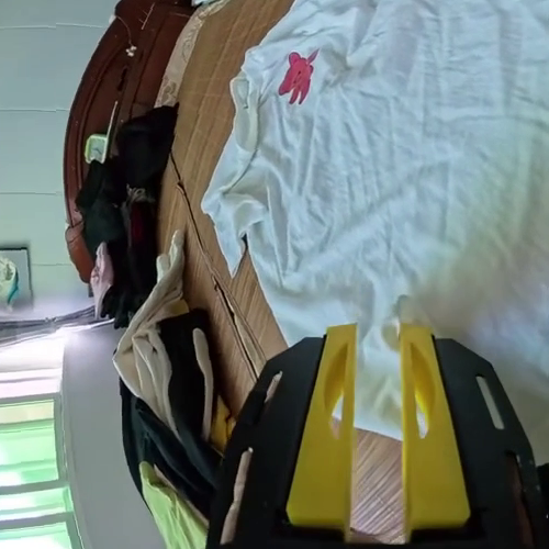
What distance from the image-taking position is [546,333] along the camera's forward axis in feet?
0.348

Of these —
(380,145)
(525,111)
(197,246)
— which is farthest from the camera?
(197,246)

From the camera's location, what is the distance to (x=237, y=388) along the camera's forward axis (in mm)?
518

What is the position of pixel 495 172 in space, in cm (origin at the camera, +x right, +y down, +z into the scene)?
(11.9, -6.5, 14.4)

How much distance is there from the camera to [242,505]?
0.059m

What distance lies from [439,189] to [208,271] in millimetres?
552

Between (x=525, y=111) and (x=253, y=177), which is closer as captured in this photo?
(x=525, y=111)

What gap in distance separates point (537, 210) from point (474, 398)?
0.115 m

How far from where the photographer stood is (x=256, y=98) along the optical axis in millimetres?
513

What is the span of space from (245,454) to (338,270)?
0.733ft

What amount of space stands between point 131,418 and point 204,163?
29.46 inches

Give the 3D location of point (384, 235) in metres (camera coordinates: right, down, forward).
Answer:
(0.082, -0.032, 0.227)

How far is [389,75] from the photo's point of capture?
0.814 feet

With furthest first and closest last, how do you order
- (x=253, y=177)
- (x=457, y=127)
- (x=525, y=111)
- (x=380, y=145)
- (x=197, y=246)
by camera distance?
(x=197, y=246), (x=253, y=177), (x=380, y=145), (x=457, y=127), (x=525, y=111)

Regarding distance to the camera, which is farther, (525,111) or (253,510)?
(525,111)

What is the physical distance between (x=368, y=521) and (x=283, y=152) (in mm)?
433

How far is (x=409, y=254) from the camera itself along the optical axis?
7.83 inches

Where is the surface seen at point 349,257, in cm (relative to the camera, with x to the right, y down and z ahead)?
(6.4, -1.6, 26.7)

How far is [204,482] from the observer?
1.726ft

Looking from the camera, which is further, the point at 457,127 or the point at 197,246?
the point at 197,246

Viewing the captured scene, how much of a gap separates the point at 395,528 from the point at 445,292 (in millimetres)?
190

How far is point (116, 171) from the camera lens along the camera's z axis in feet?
5.027

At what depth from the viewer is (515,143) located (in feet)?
0.437
